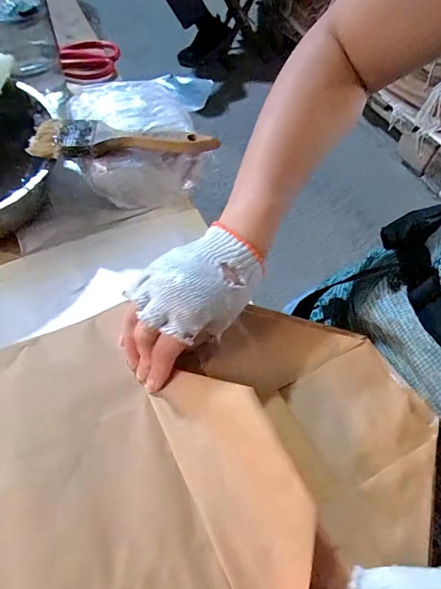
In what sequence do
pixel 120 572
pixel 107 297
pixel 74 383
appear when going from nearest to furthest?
pixel 120 572
pixel 74 383
pixel 107 297

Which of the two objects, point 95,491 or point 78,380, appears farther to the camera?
point 78,380

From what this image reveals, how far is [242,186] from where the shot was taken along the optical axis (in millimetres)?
328

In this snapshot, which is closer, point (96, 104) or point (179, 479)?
point (179, 479)

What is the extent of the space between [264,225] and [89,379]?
0.195 meters

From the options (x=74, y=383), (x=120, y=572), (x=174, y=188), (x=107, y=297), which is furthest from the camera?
(x=174, y=188)

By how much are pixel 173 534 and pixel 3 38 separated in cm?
55.9

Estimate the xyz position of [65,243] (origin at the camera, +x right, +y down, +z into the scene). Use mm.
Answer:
(-160, -52, 395)

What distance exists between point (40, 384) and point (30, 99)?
30.9 centimetres

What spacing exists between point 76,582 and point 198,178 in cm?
35.0

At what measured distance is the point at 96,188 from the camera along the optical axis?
1.237ft

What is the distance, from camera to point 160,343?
290 mm

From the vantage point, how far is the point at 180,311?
0.889 feet

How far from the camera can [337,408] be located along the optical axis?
0.997 ft

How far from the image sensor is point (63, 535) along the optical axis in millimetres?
252

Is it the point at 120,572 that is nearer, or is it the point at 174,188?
the point at 120,572

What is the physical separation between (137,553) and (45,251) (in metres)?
0.284

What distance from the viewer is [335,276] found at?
48.1cm

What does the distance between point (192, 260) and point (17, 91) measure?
0.971ft

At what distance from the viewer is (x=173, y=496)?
0.273m

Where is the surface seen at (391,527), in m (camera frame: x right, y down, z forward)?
(0.118, 0.161, 0.256)

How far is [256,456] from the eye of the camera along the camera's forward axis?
256 mm

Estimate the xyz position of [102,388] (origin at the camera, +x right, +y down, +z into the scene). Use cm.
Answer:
(-9.7, 7.7, 31.2)
